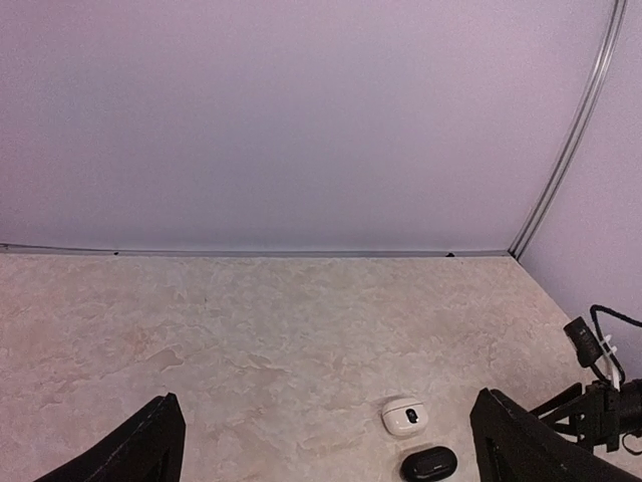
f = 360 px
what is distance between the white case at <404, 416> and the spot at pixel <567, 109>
Approx. 739 millimeters
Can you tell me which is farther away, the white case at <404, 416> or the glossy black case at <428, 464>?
The white case
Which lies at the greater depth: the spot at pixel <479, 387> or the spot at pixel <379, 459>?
The spot at pixel <479, 387>
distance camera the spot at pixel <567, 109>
Approx. 639 millimeters
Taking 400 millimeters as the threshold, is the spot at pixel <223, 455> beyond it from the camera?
No
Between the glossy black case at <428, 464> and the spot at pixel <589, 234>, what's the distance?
Approx. 673 millimeters
